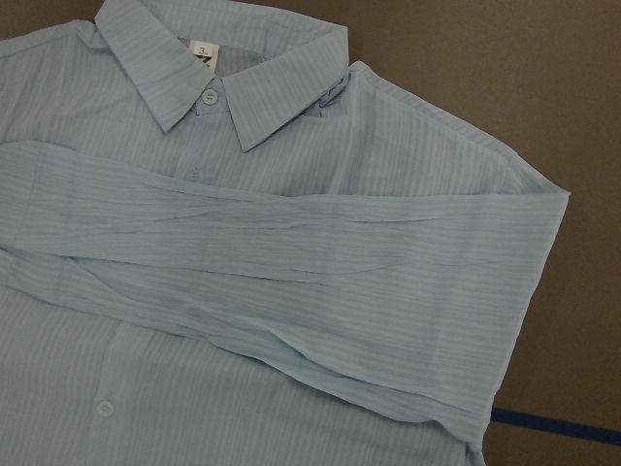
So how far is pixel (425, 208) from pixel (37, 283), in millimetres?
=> about 308 millimetres
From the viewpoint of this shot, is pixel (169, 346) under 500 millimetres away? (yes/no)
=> yes
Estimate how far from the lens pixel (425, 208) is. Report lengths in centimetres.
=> about 34.2 centimetres
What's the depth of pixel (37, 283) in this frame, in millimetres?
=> about 352 millimetres
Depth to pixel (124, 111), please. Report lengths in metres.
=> about 0.370 metres
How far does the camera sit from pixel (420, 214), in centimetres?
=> about 34.2 centimetres
